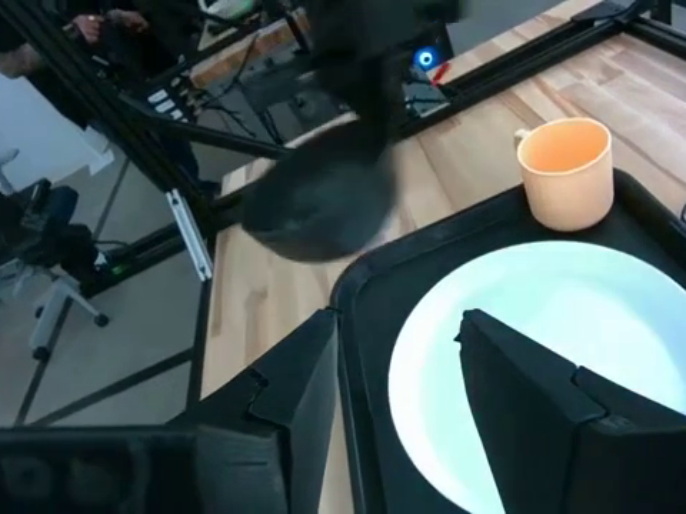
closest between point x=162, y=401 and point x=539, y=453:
point x=539, y=453
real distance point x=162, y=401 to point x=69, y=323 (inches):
45.9
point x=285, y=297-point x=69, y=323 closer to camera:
point x=285, y=297
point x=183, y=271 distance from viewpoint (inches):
100.3
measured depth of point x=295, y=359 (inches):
3.1
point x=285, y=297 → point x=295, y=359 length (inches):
21.8
